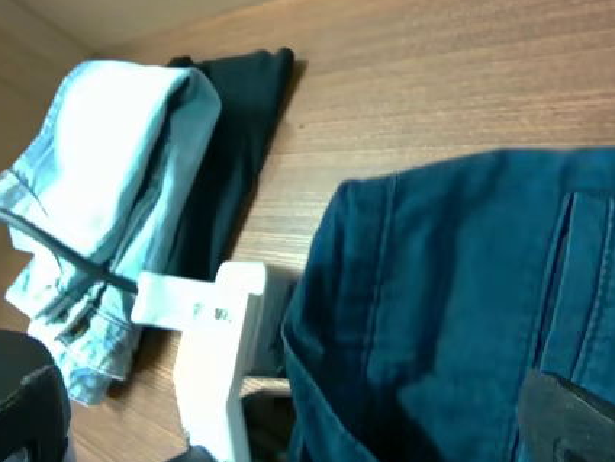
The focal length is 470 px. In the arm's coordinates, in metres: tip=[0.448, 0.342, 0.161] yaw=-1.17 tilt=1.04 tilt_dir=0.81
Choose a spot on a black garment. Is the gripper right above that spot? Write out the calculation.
Black garment: at (248, 77)
Going straight down, the gripper lands at: (504, 433)
Gap right in the picture ~ -0.163 m
Gap up in the picture ~ 0.294 m
Picture right, in the arm's axes = (cos(yaw), sin(yaw)) = (cos(-1.17), sin(-1.17)) = (0.390, -0.921)
Picture up, in the arm's axes = (-sin(yaw), cos(yaw)) = (0.921, 0.390)
Move = gap right * picture right + gap up * picture up = -0.163 * (0.390, -0.921) + 0.294 * (0.921, 0.390) = (0.207, 0.265) m
Target = tip + move = (0.448, 0.342) + (0.207, 0.265) = (0.655, 0.607) m
Length of the move = sqrt(0.207**2 + 0.265**2) = 0.336 m
Lined up (within 0.02 m)? 0.336 >= 0.02, so no
